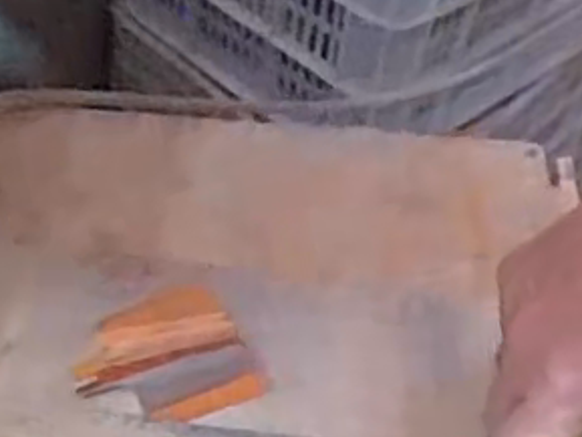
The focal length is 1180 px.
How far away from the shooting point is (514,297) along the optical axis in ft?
1.42

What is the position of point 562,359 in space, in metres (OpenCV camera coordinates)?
(0.091, 0.047, 0.401)

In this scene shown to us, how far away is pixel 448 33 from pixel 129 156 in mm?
466

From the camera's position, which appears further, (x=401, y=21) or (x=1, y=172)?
(x=401, y=21)

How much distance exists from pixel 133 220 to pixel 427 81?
1.757ft

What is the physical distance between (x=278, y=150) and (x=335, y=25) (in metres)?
0.38

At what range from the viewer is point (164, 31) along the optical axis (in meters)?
1.24

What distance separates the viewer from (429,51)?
3.634 ft

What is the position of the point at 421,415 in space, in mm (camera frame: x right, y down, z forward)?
(64, 97, 582)

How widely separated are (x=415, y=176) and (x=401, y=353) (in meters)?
0.16

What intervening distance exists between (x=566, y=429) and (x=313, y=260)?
27.7 cm

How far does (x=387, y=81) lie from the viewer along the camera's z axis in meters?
1.12

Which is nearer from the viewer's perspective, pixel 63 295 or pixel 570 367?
pixel 570 367

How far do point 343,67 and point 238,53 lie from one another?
14.9cm

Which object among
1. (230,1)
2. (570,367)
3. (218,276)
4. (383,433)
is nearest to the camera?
(570,367)

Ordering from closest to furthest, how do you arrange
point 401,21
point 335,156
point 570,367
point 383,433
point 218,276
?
point 570,367 → point 383,433 → point 218,276 → point 335,156 → point 401,21

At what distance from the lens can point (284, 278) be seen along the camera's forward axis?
652mm

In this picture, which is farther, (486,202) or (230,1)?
(230,1)

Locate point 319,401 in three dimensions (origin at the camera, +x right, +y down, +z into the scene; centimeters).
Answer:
(1.4, 9.2, 58.9)

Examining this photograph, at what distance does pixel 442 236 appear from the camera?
0.71m

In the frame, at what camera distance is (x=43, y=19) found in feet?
3.98

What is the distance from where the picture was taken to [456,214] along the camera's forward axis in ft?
2.37

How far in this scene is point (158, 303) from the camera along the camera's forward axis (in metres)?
0.62
